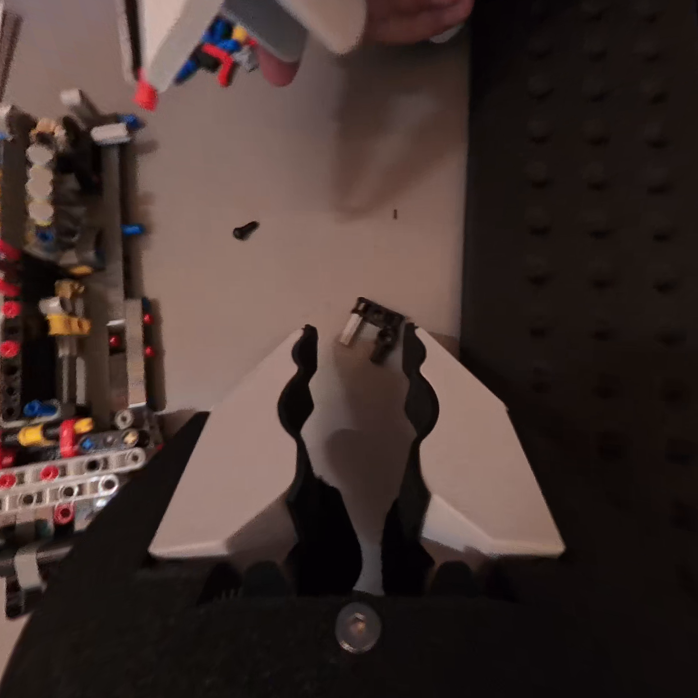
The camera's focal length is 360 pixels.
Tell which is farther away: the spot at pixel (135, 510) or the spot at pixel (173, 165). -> The spot at pixel (173, 165).
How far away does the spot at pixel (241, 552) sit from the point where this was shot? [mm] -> Around 62 mm.
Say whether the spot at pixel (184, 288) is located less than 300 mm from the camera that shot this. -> Yes.
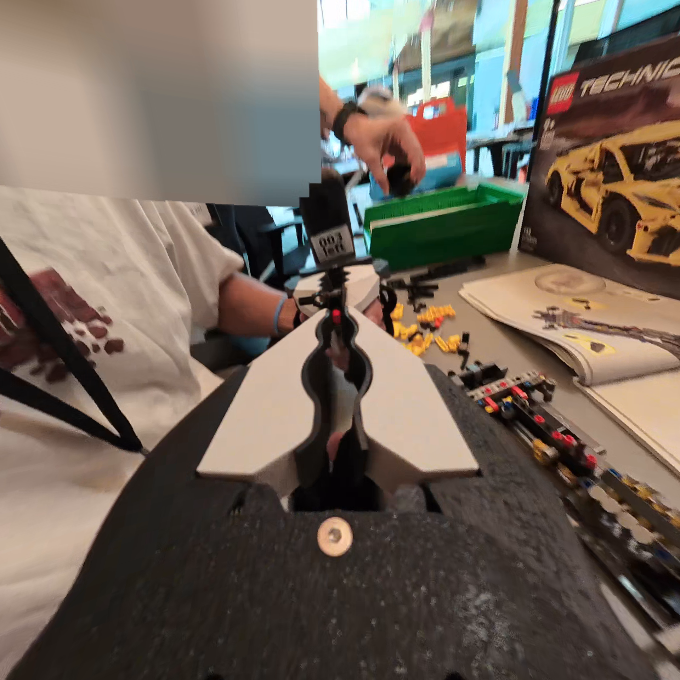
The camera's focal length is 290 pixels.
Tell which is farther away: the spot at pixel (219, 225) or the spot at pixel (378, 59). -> The spot at pixel (378, 59).
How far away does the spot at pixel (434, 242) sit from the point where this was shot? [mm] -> Around 561 mm.
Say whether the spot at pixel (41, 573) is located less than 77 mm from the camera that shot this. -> No.
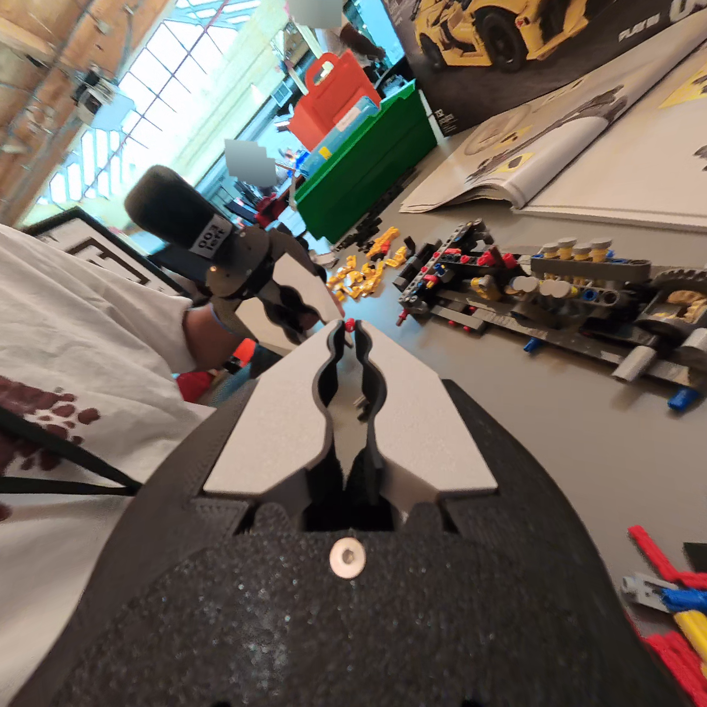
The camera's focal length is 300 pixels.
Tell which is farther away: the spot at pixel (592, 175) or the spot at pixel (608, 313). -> The spot at pixel (592, 175).
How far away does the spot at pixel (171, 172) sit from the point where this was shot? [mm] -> Around 199 mm.
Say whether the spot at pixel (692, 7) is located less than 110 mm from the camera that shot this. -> No.
